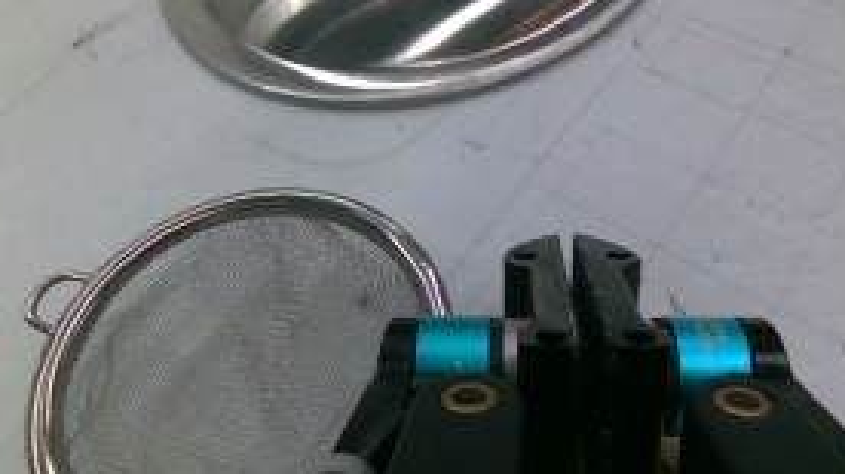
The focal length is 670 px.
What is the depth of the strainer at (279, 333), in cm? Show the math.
Actual span ~ 7.8 cm
Endpoints: (31, 455), (427, 262)
Span in pixels = sqrt((427 - 31)**2 + (455 - 262)**2) = 441 px
Depth = focal length * actual span / span in pixels = 670 * 7.8 / 441 = 11.9 cm
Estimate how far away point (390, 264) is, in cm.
12.7
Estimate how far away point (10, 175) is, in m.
0.155
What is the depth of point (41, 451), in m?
0.117
